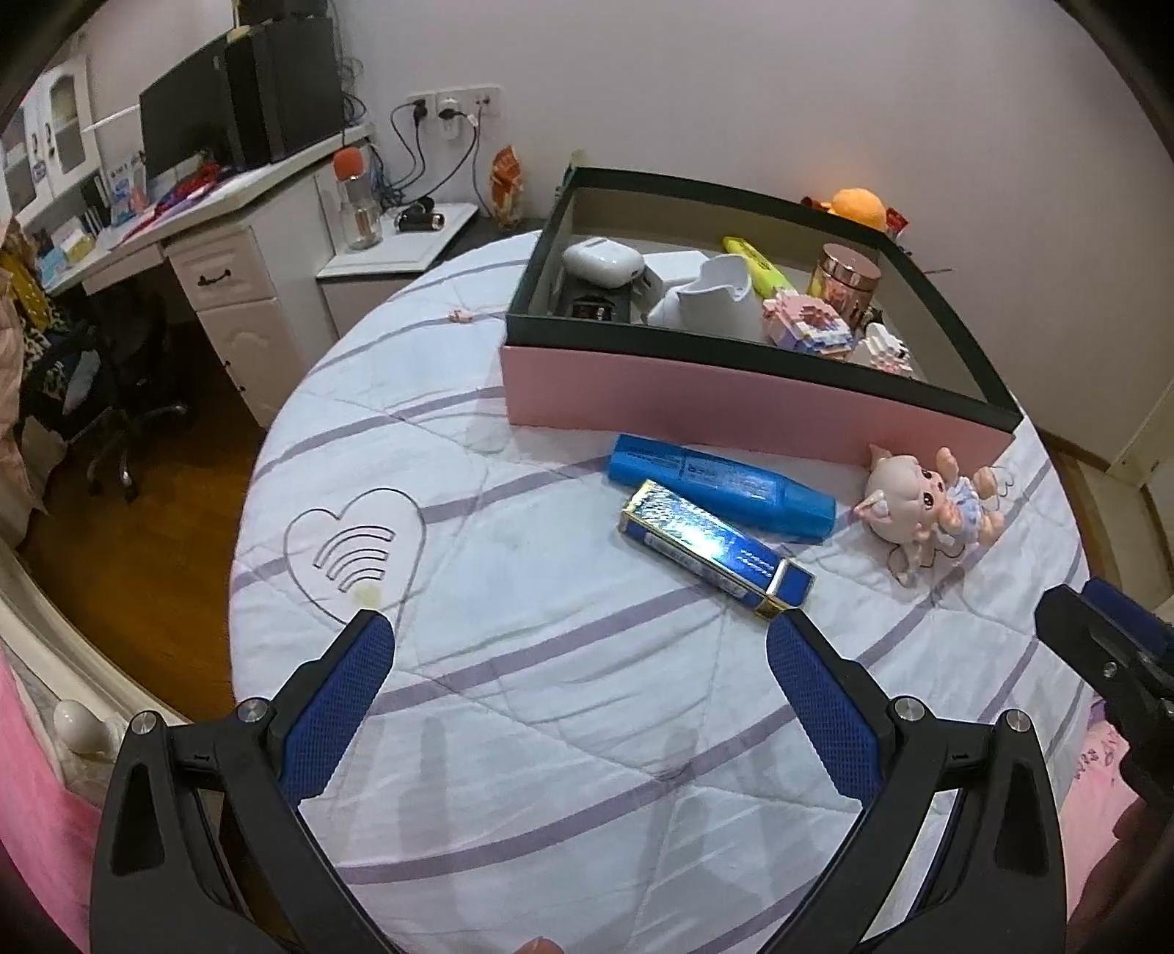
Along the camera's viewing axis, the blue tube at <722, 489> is 179 millimeters out.
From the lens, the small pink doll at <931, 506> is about 155 millimeters away.
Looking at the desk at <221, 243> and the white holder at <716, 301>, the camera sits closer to the white holder.
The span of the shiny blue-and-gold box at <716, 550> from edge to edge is 23 millimeters.
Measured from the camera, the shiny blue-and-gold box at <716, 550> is 160 millimeters away.
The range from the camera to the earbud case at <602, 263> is 238 millimeters.
